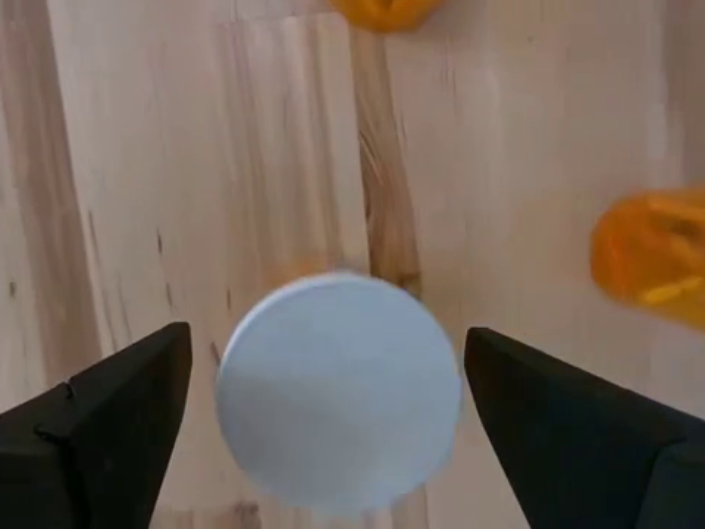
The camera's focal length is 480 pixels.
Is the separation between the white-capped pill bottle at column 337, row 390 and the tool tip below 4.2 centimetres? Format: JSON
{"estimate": true}
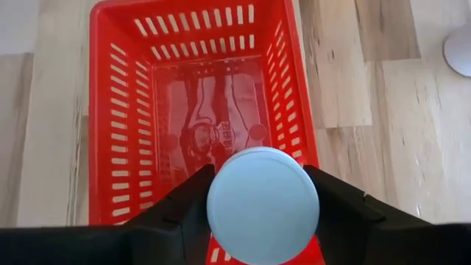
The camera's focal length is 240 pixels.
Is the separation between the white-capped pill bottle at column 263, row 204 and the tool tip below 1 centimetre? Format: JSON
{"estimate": false}
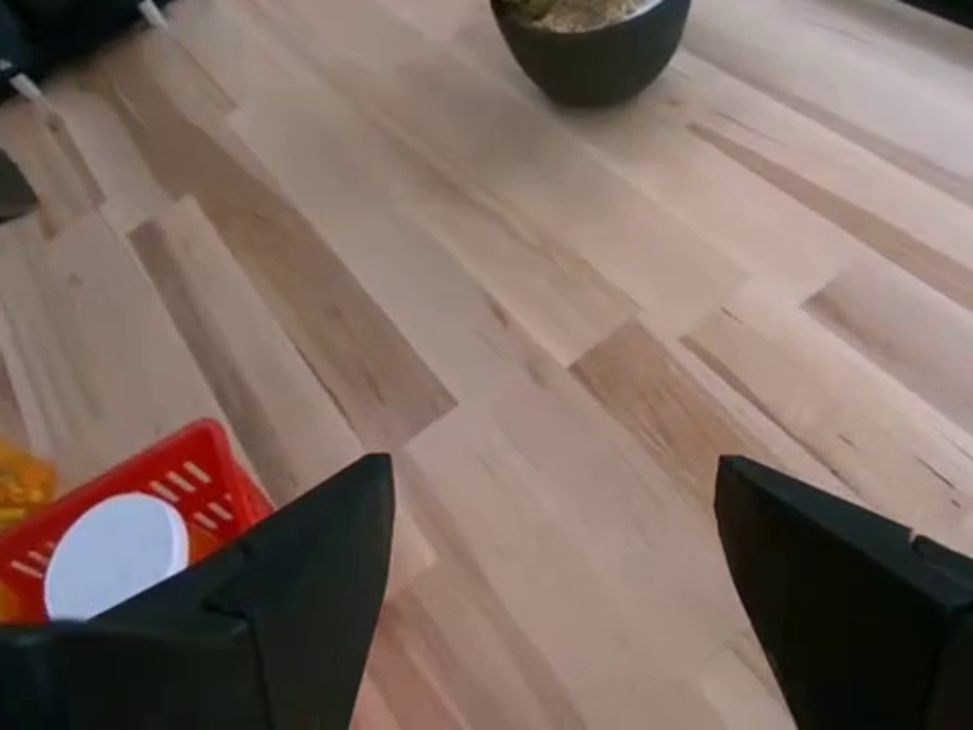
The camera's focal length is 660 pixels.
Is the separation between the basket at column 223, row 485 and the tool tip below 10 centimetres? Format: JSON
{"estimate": false}
